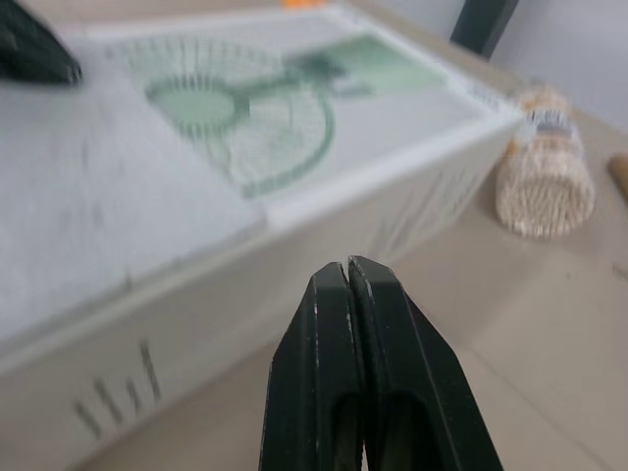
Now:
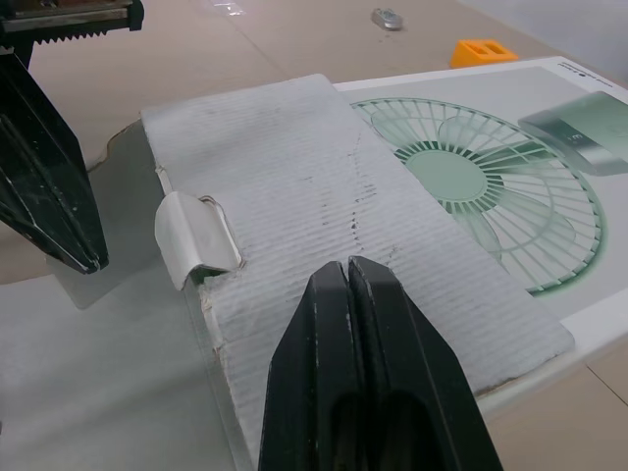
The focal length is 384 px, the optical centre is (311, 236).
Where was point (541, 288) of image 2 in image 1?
[257, 185]
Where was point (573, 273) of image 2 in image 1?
[292, 170]
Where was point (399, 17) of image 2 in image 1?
out of view
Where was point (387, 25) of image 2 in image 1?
out of view
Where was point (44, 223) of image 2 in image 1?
out of view
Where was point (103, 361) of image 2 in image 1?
out of view
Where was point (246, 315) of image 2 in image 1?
out of view
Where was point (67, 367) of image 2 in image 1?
out of view
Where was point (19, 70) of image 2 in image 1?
out of view
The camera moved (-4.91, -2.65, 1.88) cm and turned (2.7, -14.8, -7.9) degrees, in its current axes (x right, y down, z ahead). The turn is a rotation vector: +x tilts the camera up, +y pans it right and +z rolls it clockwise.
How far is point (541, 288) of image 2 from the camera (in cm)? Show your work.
Match in image 1: (257, 185)
Lens distortion: small
Without the rotation = (257, 185) rotated by (-2.7, 14.8, 7.9) degrees = (363, 203)
Shift in x = 363 - 541 = -178 px
Pixels from centre = 363 - 311 = 52 px
Depth = (focal length * move right - pixels from centre * move ahead) / shift = (384 * (-4.91) - 52 * 1.88) / (-178) = (-1885.44 - 97.76) / (-178) = -1983.2 / (-178) = 11.1 cm
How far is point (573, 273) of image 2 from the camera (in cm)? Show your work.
Match in image 1: (292, 170)
Lens distortion: small
Without the rotation = (292, 170) rotated by (-2.7, 14.8, 7.9) degrees = (400, 192)
Shift in x = 400 - 573 = -173 px
Pixels from centre = 400 - 311 = 89 px
Depth = (focal length * move right - pixels from centre * move ahead) / shift = (384 * (-4.91) - 89 * 1.88) / (-173) = (-1885.44 - 167.32) / (-173) = -2052.76 / (-173) = 11.9 cm
